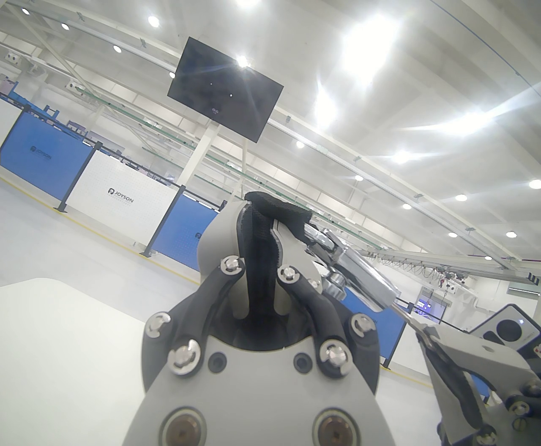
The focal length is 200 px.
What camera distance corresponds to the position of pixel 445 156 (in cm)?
402.0

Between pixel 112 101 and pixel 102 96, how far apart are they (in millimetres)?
271

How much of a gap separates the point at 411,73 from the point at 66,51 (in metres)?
7.789

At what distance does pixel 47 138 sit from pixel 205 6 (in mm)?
3489

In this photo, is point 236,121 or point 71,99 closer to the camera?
point 236,121

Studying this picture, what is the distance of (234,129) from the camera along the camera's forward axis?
3465 mm

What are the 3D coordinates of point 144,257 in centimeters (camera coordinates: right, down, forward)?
(-172.7, 50.6, 292.2)

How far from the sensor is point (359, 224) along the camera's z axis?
6.282 meters

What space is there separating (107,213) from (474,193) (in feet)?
24.228

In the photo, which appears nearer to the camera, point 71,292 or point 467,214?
point 71,292

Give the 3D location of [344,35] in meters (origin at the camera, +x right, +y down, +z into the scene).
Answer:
(1.345, -3.079, 3.121)

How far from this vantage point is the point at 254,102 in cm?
331.9

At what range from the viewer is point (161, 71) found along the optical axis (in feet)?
15.123

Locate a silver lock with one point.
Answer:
(352,270)

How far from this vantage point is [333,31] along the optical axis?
3121 mm

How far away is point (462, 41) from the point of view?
2603 millimetres

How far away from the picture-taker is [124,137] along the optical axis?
529.0 centimetres

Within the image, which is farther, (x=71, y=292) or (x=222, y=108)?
(x=222, y=108)
